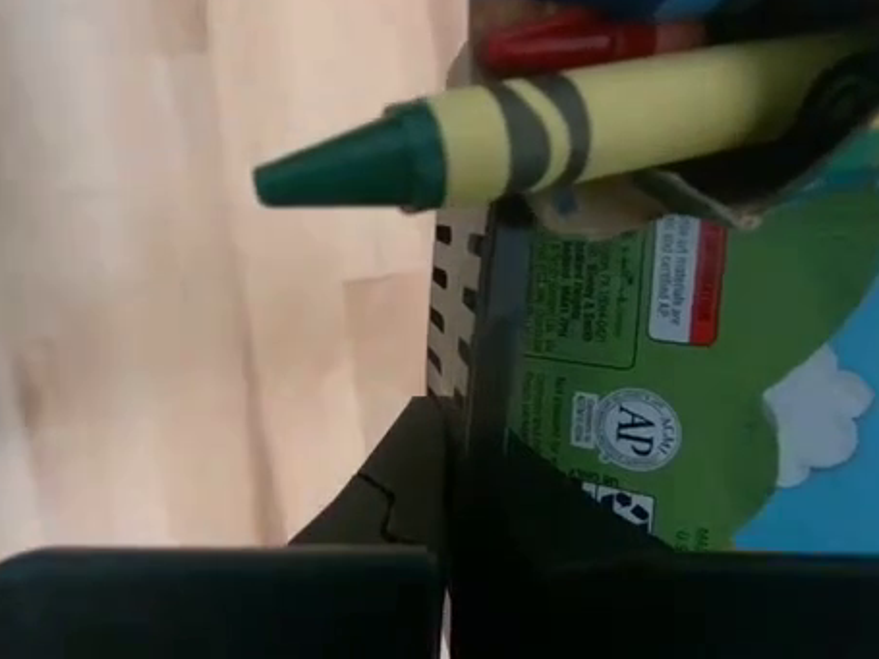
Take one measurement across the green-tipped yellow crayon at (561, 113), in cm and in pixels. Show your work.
Actual size ~ 1.1 cm
Edges: (555, 74), (573, 183)
Size in pixels = sqrt((573 - 555)**2 + (183 - 74)**2) = 110 px
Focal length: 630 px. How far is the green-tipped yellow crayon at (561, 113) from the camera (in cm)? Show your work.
Distance from the camera = focal length * actual size / size in pixels = 630 * 1.1 / 110 = 6.3 cm
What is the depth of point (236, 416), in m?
0.278
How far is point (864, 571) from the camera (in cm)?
3.4
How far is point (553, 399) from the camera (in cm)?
9.8
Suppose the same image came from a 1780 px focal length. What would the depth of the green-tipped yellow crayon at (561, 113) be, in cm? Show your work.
Distance from the camera = focal length * actual size / size in pixels = 1780 * 1.1 / 110 = 17.8 cm
